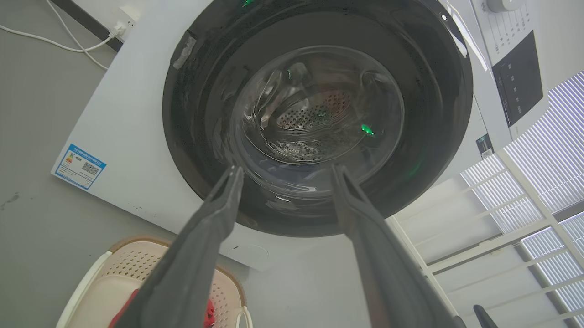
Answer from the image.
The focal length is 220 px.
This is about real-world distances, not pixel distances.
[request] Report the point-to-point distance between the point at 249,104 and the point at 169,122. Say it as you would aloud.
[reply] One hundred thirty-four millimetres
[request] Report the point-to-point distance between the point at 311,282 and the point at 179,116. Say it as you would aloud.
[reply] Eight hundred sixty-five millimetres
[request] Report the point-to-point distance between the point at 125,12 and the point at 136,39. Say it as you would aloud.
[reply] Seven hundred fifty-four millimetres
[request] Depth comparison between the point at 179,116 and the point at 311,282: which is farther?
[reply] The point at 311,282
